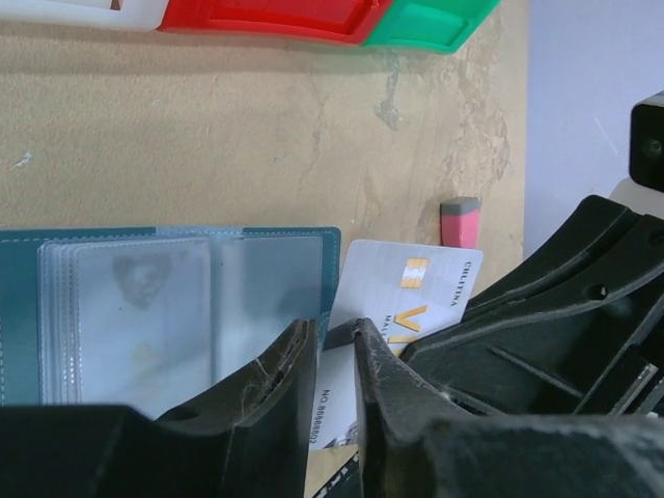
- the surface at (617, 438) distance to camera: 3.0 centimetres.
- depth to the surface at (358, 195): 30.6 centimetres.
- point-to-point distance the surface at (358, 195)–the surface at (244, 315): 12.5 centimetres.
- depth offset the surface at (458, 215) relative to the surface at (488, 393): 22.5 centimetres.
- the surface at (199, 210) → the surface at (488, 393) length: 14.9 centimetres.
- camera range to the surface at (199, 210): 21.0 centimetres.
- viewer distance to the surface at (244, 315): 22.2 centimetres.
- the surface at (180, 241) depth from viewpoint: 18.8 centimetres.
